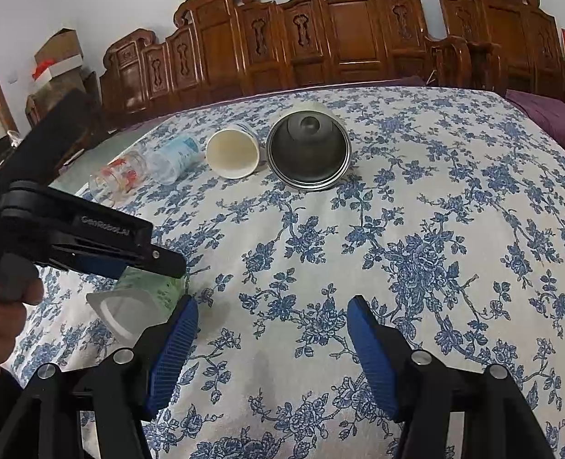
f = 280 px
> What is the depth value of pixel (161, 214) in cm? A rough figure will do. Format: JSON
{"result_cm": 35}
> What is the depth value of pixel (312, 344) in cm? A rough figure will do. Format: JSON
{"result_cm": 17}
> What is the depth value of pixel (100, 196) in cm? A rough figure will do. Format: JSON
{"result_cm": 46}
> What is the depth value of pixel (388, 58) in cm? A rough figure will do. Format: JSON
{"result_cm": 106}
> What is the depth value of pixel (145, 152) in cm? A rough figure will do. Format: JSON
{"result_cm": 60}
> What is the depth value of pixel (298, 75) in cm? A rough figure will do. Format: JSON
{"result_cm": 123}
